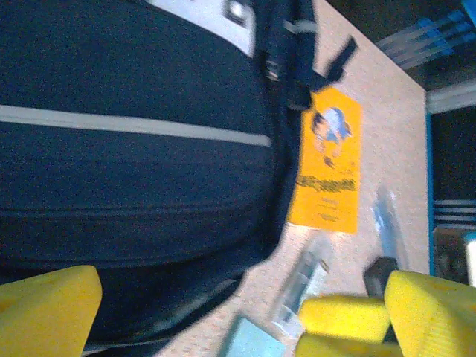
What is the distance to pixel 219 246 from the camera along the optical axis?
223 millimetres

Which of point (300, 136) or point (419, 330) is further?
point (300, 136)

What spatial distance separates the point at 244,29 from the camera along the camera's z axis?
0.921 ft

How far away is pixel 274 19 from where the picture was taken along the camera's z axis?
11.77 inches

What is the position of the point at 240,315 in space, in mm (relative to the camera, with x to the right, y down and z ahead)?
(3, 147, 308)

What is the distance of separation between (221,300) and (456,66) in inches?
27.78

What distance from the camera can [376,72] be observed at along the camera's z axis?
553 millimetres

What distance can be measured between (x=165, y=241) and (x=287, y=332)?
0.23m

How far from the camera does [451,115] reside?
0.71 meters

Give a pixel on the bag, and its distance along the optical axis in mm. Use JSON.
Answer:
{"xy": [133, 134], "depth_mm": 191}

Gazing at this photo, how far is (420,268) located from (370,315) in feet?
1.71

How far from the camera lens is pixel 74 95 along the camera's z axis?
0.17 meters

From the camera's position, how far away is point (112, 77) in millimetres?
187

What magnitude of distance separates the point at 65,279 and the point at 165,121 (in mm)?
142

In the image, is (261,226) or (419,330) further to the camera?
(261,226)

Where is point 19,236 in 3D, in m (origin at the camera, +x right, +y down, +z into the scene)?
(-0.120, 0.032, 0.157)

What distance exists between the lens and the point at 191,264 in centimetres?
21.0

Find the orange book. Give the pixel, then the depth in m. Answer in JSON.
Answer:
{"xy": [327, 171], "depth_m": 0.409}
